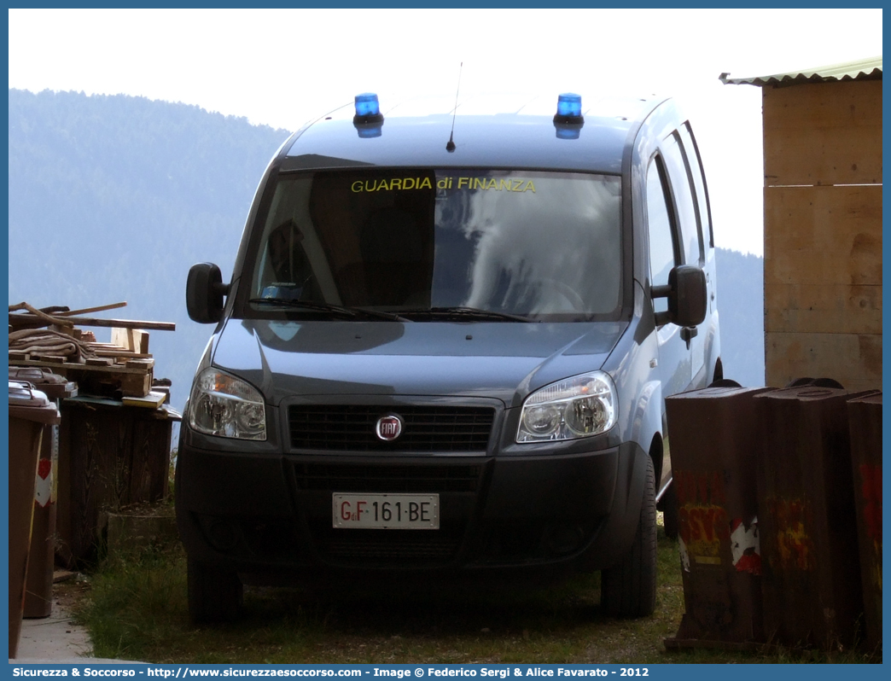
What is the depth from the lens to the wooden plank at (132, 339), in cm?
1848.4
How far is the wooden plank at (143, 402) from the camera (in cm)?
1631.2
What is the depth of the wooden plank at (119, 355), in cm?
1678.1
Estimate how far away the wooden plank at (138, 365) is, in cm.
1640.6
